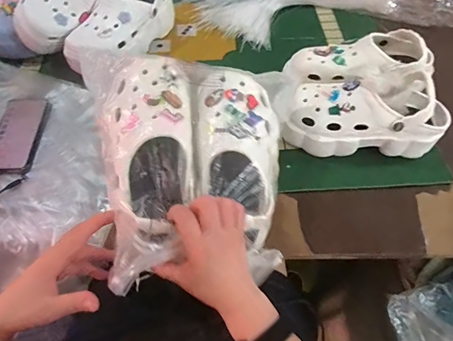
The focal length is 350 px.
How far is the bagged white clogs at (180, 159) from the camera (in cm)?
46.9
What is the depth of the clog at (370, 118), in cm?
59.8
